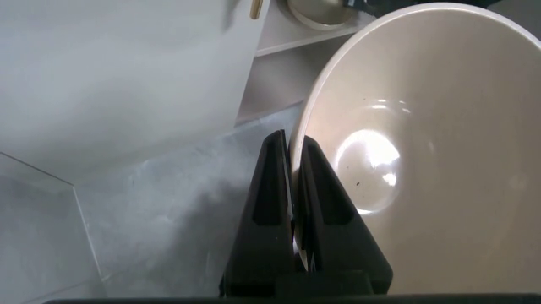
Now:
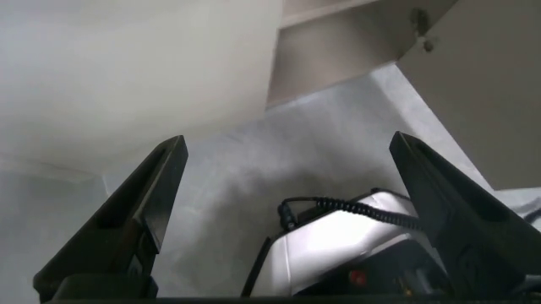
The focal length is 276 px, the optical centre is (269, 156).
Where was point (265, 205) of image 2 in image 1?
[234, 212]
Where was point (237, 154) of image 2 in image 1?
[207, 167]
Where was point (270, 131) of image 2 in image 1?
[237, 146]
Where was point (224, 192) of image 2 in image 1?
[195, 201]
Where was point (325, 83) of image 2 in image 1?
[284, 104]
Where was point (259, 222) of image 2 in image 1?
[228, 227]
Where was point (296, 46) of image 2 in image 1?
[258, 73]
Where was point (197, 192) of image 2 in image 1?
[170, 202]
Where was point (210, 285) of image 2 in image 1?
[184, 290]
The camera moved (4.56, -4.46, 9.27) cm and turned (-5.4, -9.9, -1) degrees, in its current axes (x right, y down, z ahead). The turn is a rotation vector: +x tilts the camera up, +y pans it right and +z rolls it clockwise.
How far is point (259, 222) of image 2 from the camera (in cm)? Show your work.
Same point in image 1: (228, 227)
Lens distortion: small
Corrected for the turn = (228, 227) rotated by (5.4, 9.9, 1) degrees = (275, 199)
Shift in y = 199 - 222 = -23 px
Pixels from centre = 199 - 156 = 43 px
Depth = (focal length × move down - pixels from centre × move ahead) / shift = (276 × (-4.46) - 43 × 9.27) / (-23) = (-1230.96 - 398.61) / (-23) = -1629.57 / (-23) = 70.9 cm
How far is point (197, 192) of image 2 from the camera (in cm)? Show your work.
Same point in image 1: (170, 202)
Lens distortion: small
Corrected for the turn = (170, 202) rotated by (5.4, 9.9, 1) degrees = (221, 173)
Shift in x = 221 - 197 = 24 px
Pixels from centre = 221 - 269 = -48 px
Depth = (focal length × move right - pixels from centre × move ahead) / shift = (276 × 4.56 - (-48) × 9.27) / 24 = (1258.56 - (-444.96)) / 24 = 1703.52 / 24 = 71.0 cm
